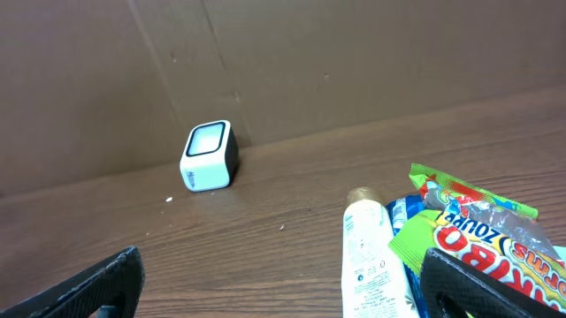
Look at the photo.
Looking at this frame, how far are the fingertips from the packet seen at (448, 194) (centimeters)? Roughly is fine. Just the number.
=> 24
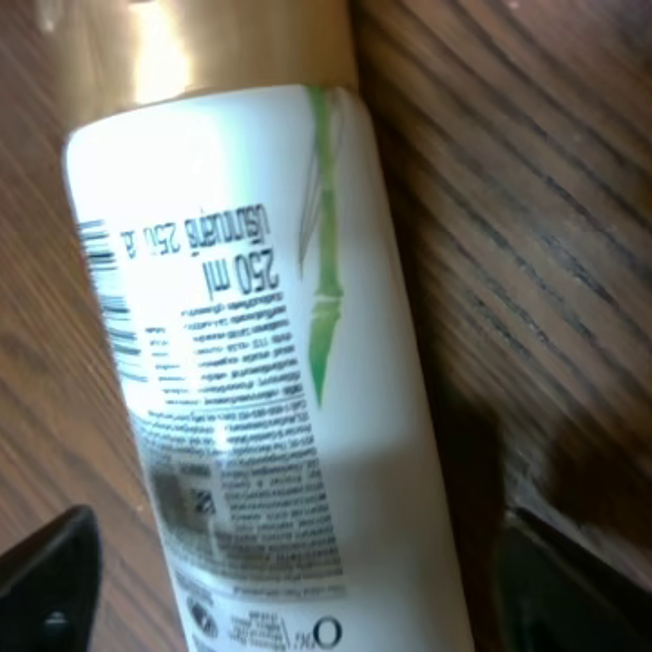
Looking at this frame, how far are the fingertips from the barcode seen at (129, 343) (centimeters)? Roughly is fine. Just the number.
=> 4
